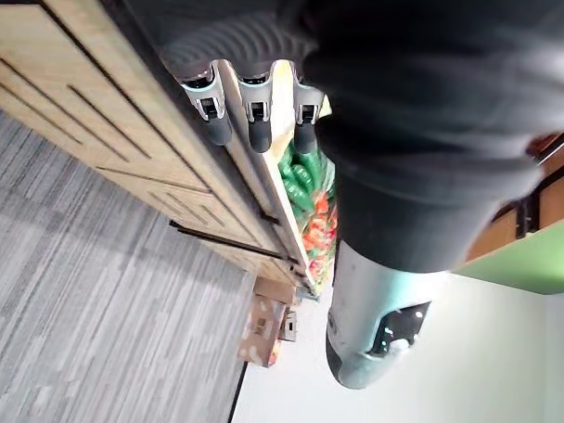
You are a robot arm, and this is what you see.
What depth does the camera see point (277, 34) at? Its depth is about 2.8 in.
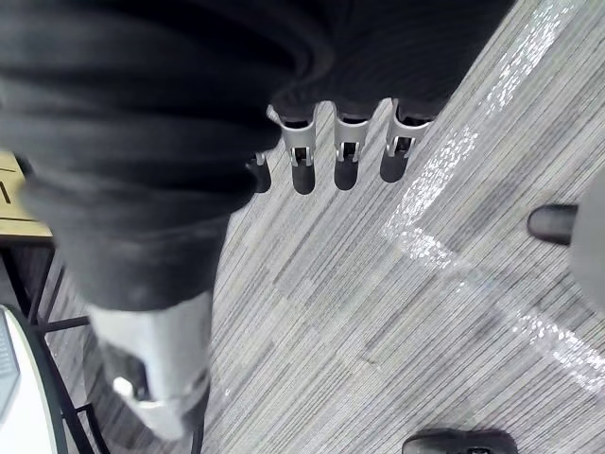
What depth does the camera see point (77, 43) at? Its depth is about 1.6 in.
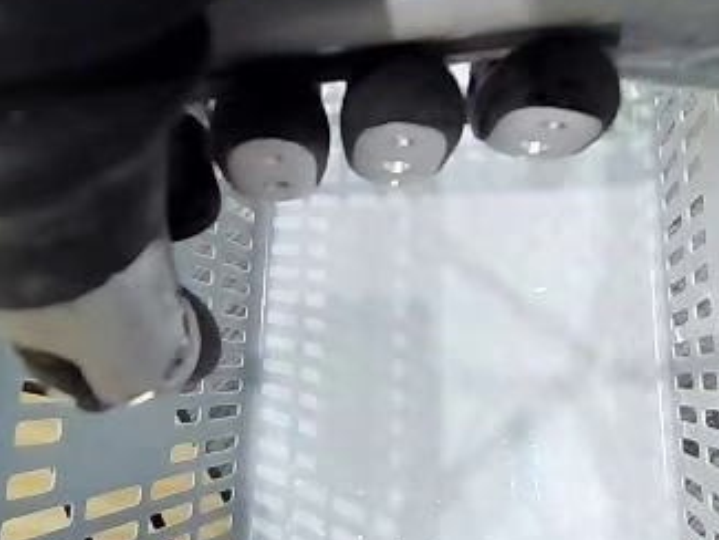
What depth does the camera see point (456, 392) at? Its depth is about 13.6 in.
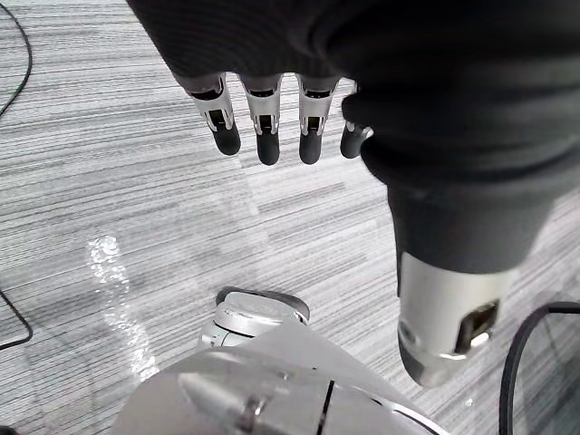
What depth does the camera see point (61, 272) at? Its depth is about 19.0 in.
